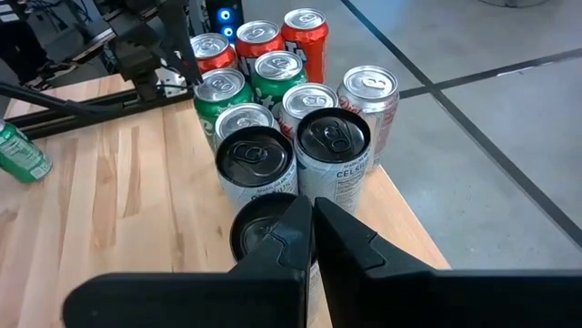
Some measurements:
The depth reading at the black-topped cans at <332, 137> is 21 cm.
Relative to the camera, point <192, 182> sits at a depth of 56 cm.
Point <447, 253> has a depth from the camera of 126 cm.
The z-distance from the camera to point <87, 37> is 26 cm.
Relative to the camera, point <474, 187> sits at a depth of 146 cm.
